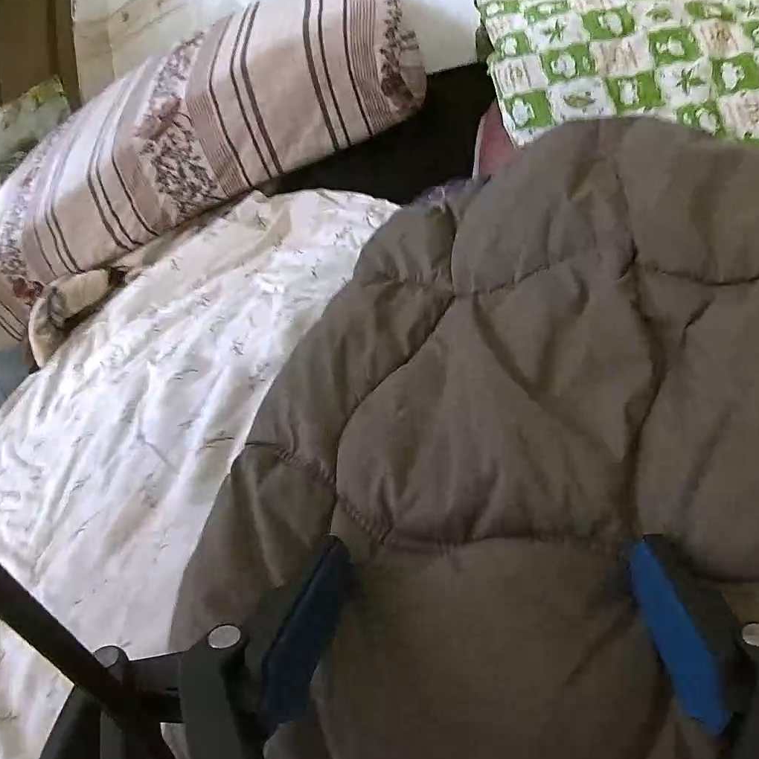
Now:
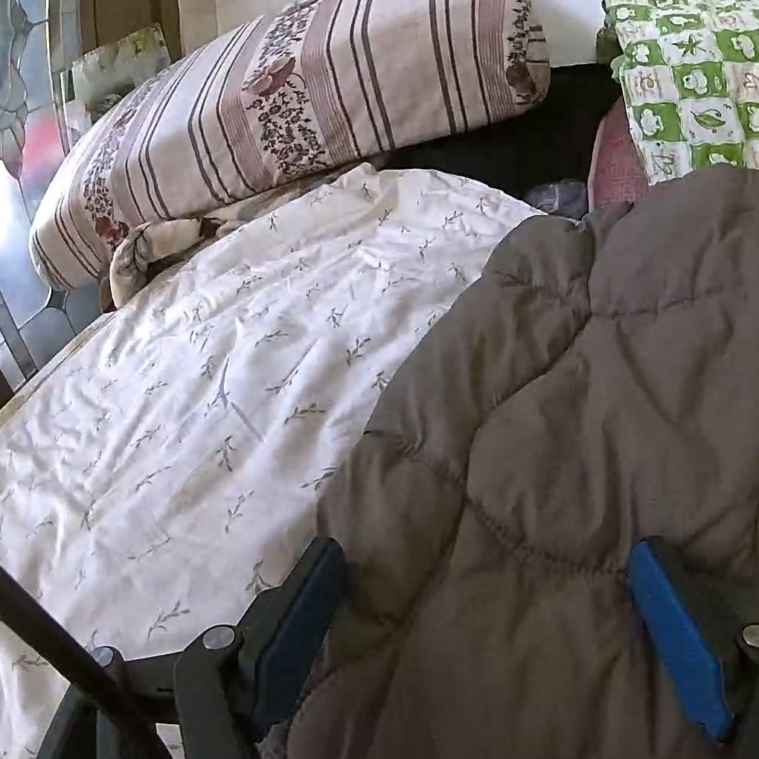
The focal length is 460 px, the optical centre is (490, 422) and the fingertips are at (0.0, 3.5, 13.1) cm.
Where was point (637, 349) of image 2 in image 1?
[495, 324]
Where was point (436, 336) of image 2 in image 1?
[303, 344]
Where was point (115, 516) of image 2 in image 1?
[58, 566]
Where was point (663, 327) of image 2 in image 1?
[518, 299]
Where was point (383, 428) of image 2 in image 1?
[260, 438]
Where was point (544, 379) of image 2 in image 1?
[405, 368]
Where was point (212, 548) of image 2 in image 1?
[143, 580]
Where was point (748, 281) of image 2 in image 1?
[602, 239]
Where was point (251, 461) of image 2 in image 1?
[171, 494]
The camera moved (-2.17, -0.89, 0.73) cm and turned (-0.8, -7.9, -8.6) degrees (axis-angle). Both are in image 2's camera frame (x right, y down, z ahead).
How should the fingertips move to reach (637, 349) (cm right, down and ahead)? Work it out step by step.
In image 1: (495, 324)
Lens distortion: too large to triangulate
Estimated depth ≈ 14.9 cm
Right of the camera ≈ 5.0 cm
Down from the camera ≈ -2.5 cm
Offset = (right, down, depth) − fingertips = (5.0, -2.5, 14.9) − (0.0, 3.5, 13.1) = (5.0, -6.0, 1.8) cm
Between the fingers? no
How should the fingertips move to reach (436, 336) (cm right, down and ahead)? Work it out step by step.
In image 1: (303, 344)
Lens distortion: too large to triangulate
Estimated depth ≈ 16.9 cm
Right of the camera = (x − centre x) × depth ÷ focal length = (436 − 490) × 16.9 ÷ 460 = -2.0 cm
Down from the camera = (y − centre y) × depth ÷ focal length = (336 − 422) × 16.9 ÷ 460 = -3.2 cm
Offset = (right, down, depth) − fingertips = (-2.0, -3.2, 16.9) − (0.0, 3.5, 13.1) = (-2.0, -6.7, 3.8) cm
Between the fingers? no
